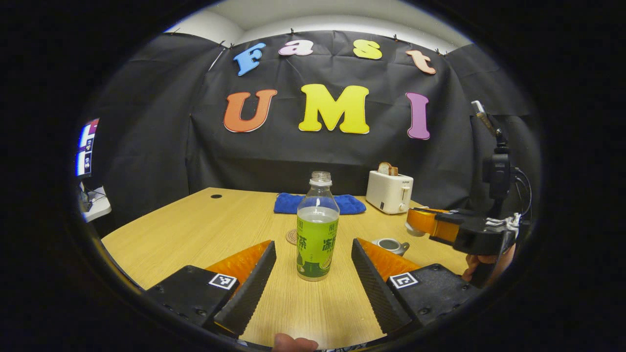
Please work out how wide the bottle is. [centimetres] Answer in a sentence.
The estimated width of the bottle is 5 centimeters.
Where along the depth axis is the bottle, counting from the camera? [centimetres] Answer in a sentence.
The camera is separated from the bottle by 17 centimeters.
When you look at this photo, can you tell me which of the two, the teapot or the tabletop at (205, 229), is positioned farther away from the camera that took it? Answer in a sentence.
Of the teapot and the tabletop, the more distant from the viewpoint is the tabletop.
